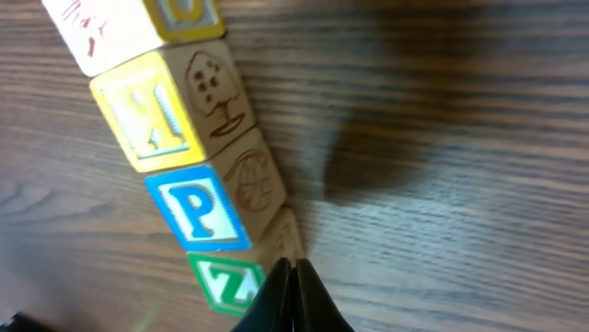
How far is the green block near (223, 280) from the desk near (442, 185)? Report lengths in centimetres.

About 8.2 cm.

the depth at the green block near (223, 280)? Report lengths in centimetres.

The depth is 10.9 cm.

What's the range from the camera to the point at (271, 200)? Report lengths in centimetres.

It's about 10.5 cm away.

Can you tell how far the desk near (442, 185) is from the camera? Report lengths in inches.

It's 3.6 in away.

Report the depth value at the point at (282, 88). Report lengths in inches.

It's about 3.8 in away.

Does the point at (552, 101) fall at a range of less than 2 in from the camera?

nope

